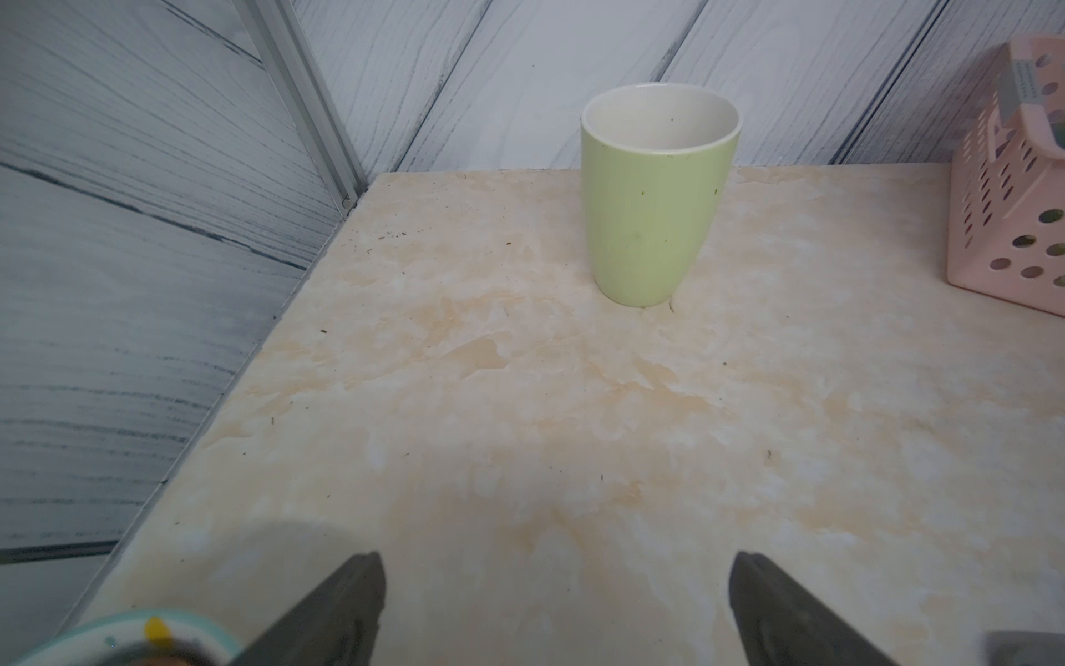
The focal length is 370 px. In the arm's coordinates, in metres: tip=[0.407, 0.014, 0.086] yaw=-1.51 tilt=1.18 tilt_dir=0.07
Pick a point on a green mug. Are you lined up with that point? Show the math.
Green mug: at (660, 132)
Where the gripper would land, going straight down: (551, 605)
Offset right in the picture ≈ 0.070 m
Offset up in the picture ≈ 0.204 m
Picture right, in the arm's axes = (cos(yaw), sin(yaw)) = (cos(-1.51), sin(-1.51)) = (0.061, -0.998)
Picture up, in the arm's axes = (-sin(yaw), cos(yaw)) = (0.998, 0.061)
Move = offset right · picture right + offset up · picture up = 0.070 · (0.061, -0.998) + 0.204 · (0.998, 0.061) = (0.208, -0.057) m
New position = tip + move = (0.407, 0.014) + (0.208, -0.057) = (0.615, -0.043) m
Length of the move = √(0.208² + (-0.057)²) = 0.216 m
Lined up (within 0.02 m)? 0.216 ≥ 0.02, so no
